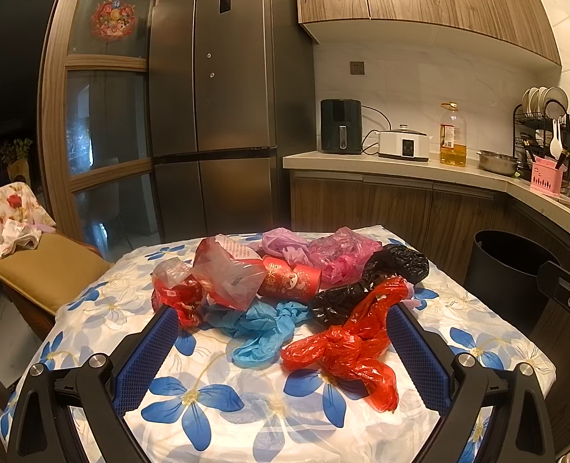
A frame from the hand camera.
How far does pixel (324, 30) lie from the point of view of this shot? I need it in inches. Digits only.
41.3
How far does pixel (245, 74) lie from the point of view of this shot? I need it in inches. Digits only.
33.6
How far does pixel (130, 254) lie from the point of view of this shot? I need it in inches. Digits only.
23.8
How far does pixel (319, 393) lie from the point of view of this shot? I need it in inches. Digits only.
8.7
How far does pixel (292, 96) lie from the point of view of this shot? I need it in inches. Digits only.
42.6
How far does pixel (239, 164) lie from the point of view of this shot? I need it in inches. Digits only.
39.8
